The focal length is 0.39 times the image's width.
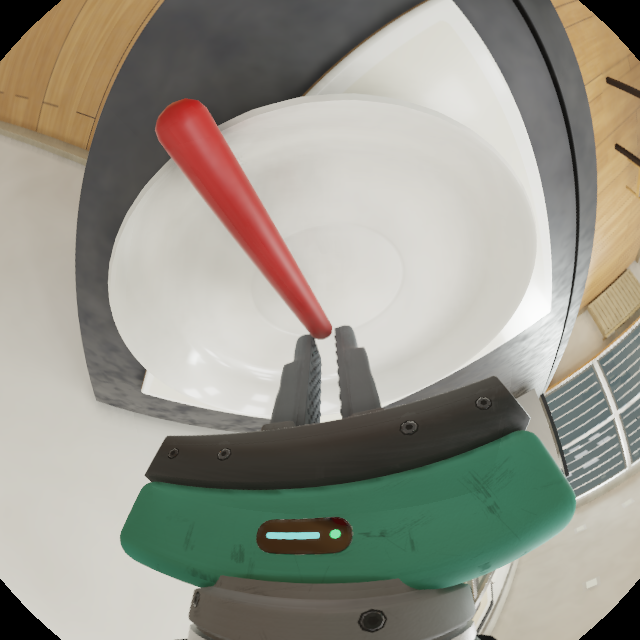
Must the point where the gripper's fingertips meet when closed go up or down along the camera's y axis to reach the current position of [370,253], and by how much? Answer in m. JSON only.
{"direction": "up", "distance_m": 0.058}

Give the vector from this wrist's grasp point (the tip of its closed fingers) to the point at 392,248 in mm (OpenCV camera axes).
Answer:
(43, -62, 2)

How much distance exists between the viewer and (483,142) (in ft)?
0.171

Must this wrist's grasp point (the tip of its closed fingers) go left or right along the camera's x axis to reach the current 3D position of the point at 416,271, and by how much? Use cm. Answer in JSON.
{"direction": "right", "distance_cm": 6.5}

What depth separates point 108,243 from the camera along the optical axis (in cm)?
13.0

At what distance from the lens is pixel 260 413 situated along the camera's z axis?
0.224 m

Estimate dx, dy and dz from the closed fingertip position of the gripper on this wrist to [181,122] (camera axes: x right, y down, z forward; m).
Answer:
(-0.033, -0.054, -0.119)

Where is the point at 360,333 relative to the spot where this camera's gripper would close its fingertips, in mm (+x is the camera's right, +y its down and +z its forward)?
(32, -2, 73)

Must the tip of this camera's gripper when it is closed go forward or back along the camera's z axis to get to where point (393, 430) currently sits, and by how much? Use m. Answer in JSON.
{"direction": "back", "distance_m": 0.098}

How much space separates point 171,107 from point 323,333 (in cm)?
11.7

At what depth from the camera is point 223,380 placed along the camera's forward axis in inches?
7.98

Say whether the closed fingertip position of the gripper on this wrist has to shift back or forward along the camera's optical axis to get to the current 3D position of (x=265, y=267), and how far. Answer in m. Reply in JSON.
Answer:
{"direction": "back", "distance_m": 0.073}

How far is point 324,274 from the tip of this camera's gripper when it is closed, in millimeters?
48

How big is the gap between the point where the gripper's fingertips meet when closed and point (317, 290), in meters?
0.044

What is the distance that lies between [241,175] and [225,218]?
0.49 inches

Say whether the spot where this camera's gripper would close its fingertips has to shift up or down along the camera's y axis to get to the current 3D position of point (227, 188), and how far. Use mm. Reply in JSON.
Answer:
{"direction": "up", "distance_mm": 46}

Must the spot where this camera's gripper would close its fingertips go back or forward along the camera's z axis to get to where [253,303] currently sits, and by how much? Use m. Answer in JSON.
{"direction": "forward", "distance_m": 0.026}

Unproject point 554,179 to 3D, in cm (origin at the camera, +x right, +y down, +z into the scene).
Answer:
(20.8, -12.4, 12.2)

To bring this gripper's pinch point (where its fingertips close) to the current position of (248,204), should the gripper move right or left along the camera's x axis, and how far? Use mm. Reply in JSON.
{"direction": "left", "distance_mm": 23}
